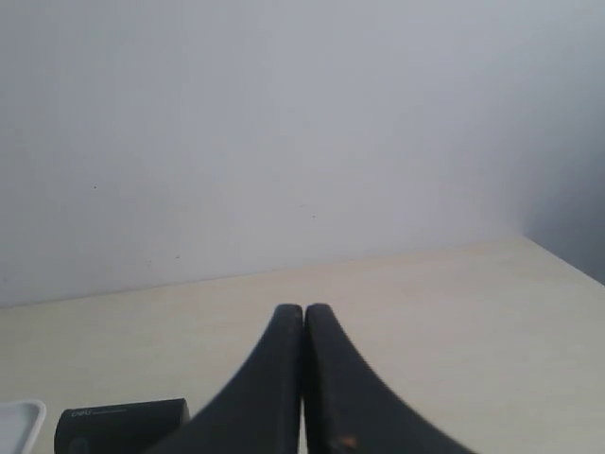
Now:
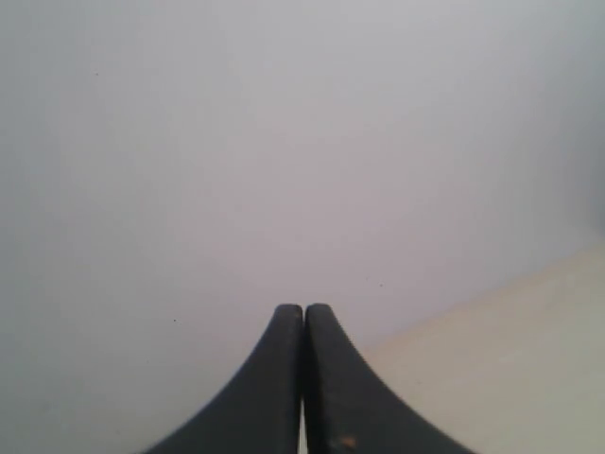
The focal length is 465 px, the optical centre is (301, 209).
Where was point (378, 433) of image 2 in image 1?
on the gripper
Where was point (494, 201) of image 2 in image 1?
[443, 168]
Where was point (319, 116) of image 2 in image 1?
[308, 22]
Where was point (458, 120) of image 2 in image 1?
[440, 77]
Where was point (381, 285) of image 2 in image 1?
[312, 214]
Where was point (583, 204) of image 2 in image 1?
[517, 196]
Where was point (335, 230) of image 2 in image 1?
[286, 147]
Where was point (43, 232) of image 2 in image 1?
out of view
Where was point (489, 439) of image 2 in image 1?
hidden
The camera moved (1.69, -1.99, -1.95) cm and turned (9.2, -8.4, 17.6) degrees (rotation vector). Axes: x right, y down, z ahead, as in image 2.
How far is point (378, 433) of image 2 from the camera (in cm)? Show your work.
In image 1: it moves with the camera, so can't triangulate
Estimated depth ≈ 6.5 cm
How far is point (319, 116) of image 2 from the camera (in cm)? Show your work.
In image 1: (308, 22)
Lens distortion: small
Corrected for the turn = (308, 22) rotated by (-9.2, 8.4, -17.6) degrees = (330, 99)
Shift in y = 99 - 116 = -17 px
Pixels from centre = 99 - 209 = -110 px
Depth = (focal length * move down - pixels from centre * move ahead) / shift = (465 * (-1.99) - (-110) * (-1.95)) / (-17) = (-925.35 - 214.5) / (-17) = -1139.85 / (-17) = 67.0 cm
